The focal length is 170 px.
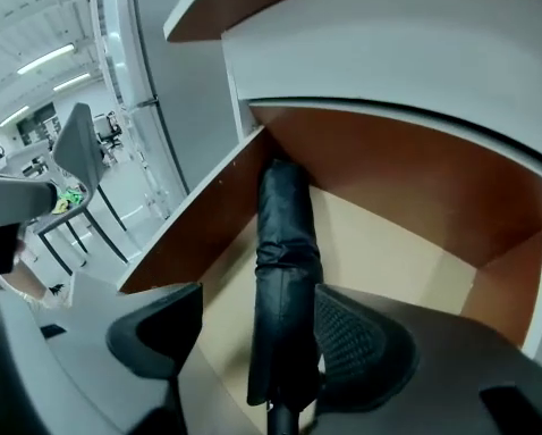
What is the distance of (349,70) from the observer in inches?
3.19

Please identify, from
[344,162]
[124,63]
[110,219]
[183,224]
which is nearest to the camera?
[344,162]

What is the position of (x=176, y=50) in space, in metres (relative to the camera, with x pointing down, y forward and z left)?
(-0.457, 0.304, 0.257)

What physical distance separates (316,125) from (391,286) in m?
0.174

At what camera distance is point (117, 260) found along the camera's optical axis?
81.8 cm

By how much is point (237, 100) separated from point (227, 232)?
6.95 inches

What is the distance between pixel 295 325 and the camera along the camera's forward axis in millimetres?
127

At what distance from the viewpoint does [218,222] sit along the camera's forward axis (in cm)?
22.3

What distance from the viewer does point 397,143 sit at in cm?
9.9

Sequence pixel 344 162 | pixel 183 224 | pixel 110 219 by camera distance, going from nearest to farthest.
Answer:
pixel 344 162 < pixel 183 224 < pixel 110 219

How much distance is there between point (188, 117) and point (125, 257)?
872 millimetres

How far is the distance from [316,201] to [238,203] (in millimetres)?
108

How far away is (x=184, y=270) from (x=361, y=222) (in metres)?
0.241

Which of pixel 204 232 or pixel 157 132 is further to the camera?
pixel 157 132

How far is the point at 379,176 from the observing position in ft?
0.457

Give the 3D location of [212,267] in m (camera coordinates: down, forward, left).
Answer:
(0.078, 0.250, 0.088)

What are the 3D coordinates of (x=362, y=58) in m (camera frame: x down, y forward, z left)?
(-0.092, 0.071, -0.056)

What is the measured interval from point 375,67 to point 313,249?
14.6 centimetres

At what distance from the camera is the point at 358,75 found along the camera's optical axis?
0.079m

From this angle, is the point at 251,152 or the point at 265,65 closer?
the point at 265,65

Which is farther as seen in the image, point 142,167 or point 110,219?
point 110,219

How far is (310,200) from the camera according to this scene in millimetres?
198

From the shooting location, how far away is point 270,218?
175 mm
